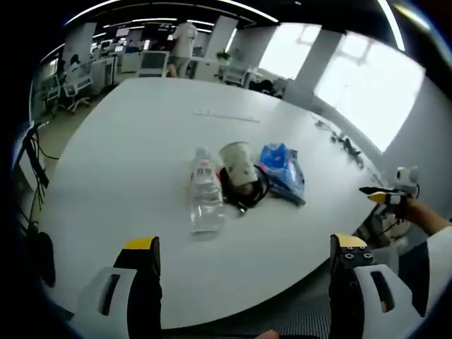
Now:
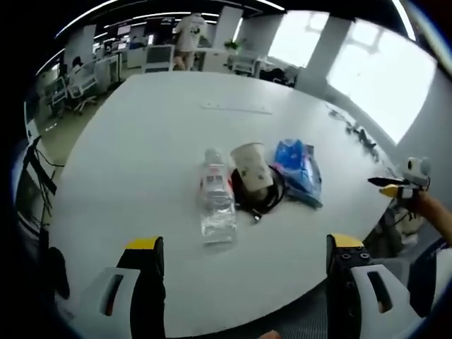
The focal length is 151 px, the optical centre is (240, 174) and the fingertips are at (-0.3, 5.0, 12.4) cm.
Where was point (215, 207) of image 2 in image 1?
[204, 198]
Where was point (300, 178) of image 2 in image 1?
[283, 177]
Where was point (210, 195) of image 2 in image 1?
[199, 186]
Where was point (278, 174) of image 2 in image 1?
[262, 172]
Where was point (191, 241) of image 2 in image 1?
[181, 231]
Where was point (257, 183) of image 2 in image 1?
[243, 178]
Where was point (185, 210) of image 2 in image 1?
[175, 203]
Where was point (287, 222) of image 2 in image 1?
[272, 216]
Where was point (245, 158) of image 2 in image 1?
[232, 155]
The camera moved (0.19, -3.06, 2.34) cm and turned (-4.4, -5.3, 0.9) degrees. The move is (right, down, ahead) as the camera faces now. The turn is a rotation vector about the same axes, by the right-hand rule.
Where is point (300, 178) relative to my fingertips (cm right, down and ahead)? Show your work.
Same point in image 1: (283, 177)
Lens distortion: small
Corrected for the turn = (283, 177) rotated by (4.4, 5.3, -0.9) degrees = (299, 164)
Disparity in y = 164 - 178 = -14 px
Pixels from centre = 164 - 174 = -10 px
Depth = (focal length * move down - pixels from centre * move ahead) / disparity = (151 * (-3.06) - (-10) * 2.34) / (-14) = (-462.06 - (-23.4)) / (-14) = -438.66 / (-14) = 31.3 cm
Right of the camera: about 13.3 cm
Down from the camera: about 0.9 cm
Offset = (right, down, depth) - fingertips = (13.3, 0.9, 31.3) - (-0.3, 5.0, 12.4) = (13.6, -4.1, 18.9) cm
If I closed now, would that point be between the fingertips? no
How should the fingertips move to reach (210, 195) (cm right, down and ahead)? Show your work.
Same point in image 1: (199, 186)
Lens distortion: small
Corrected for the turn = (199, 186) rotated by (4.4, 5.3, -0.9) degrees = (214, 175)
Disparity in y = 175 - 195 = -20 px
Pixels from centre = 175 - 174 = 1 px
Depth = (focal length * move down - pixels from centre * move ahead) / disparity = (151 * (-3.06) - 1 * 2.34) / (-20) = (-462.06 - 2.34) / (-20) = -464.4 / (-20) = 23.2 cm
Right of the camera: about -4.8 cm
Down from the camera: about 3.3 cm
Offset = (right, down, depth) - fingertips = (-4.8, 3.3, 23.2) - (-0.3, 5.0, 12.4) = (-4.5, -1.7, 10.8) cm
If I closed now, would that point be between the fingertips? no
